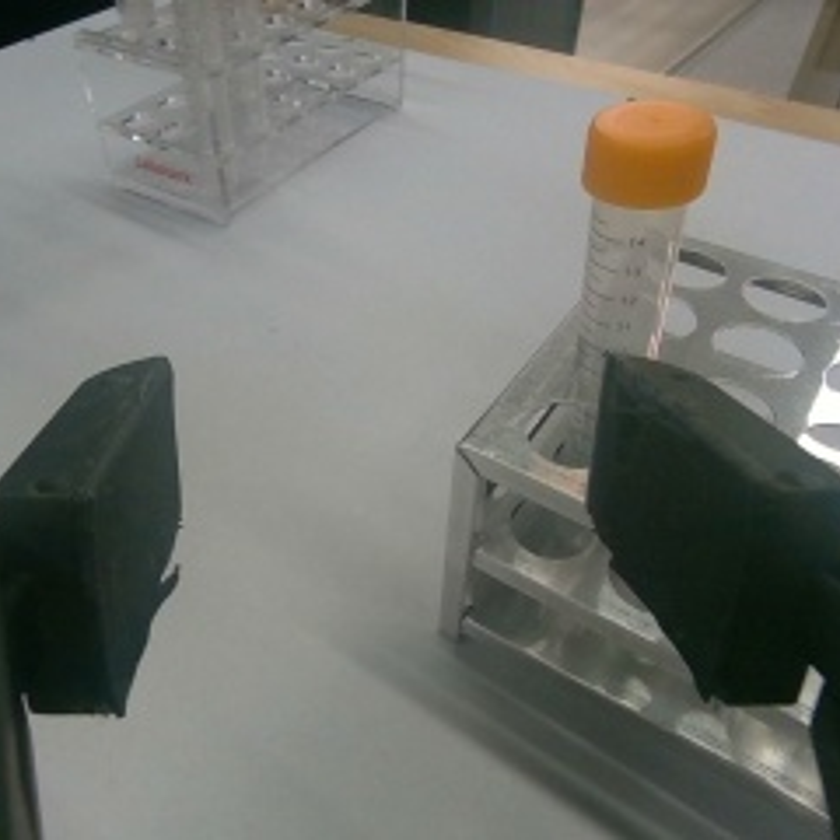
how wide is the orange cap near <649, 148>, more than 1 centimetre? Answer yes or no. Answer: Yes
